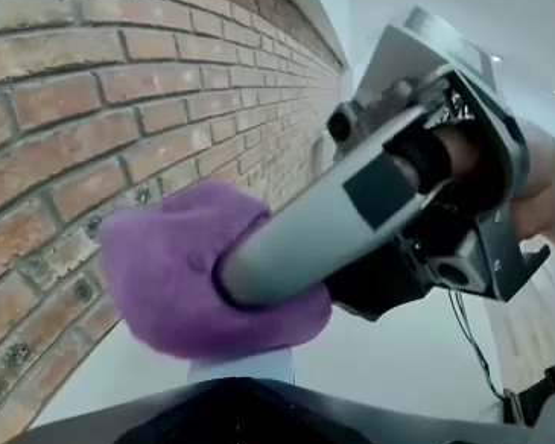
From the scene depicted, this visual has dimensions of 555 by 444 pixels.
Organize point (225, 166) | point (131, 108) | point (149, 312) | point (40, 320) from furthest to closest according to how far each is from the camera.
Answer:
point (225, 166), point (131, 108), point (40, 320), point (149, 312)

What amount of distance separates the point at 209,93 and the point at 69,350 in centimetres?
55.0

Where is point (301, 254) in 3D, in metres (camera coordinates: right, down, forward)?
(0.010, 0.013, 0.097)

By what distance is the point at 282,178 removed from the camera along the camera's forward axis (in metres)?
1.120

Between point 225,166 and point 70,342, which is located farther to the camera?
point 225,166

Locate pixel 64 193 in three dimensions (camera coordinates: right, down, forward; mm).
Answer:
(-249, -46, 208)

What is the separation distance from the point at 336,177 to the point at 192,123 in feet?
1.394

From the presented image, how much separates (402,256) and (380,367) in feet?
0.768

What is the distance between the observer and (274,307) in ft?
0.331

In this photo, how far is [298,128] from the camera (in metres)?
1.300

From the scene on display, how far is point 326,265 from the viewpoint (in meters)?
0.099

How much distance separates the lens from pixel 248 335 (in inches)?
3.75

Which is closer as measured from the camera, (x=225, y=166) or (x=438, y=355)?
(x=438, y=355)

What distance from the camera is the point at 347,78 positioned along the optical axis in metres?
3.380

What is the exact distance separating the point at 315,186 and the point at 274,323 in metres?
0.064

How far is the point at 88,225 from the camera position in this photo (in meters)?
0.244

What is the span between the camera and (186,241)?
0.097 metres
